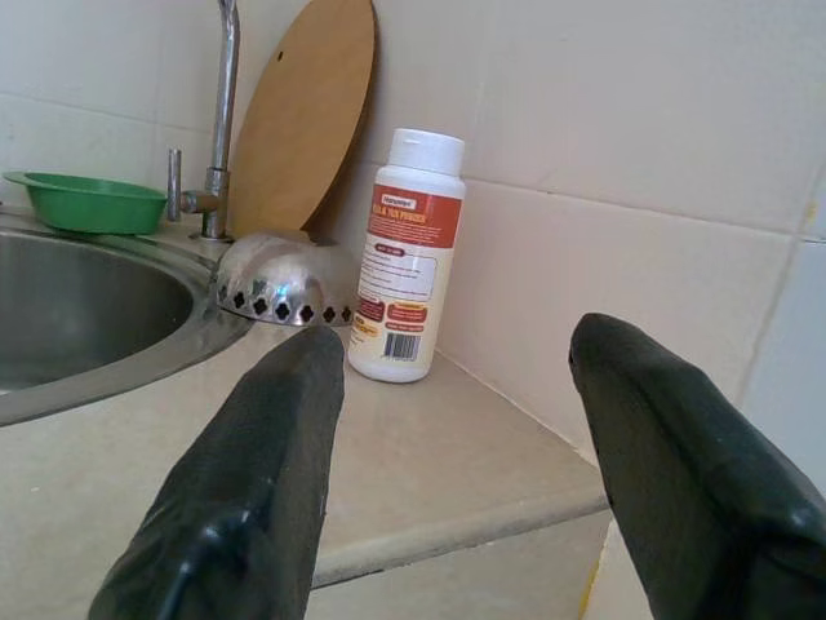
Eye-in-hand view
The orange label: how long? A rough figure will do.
Around 9 cm
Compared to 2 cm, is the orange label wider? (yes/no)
Yes
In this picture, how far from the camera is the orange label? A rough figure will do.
Around 28 cm
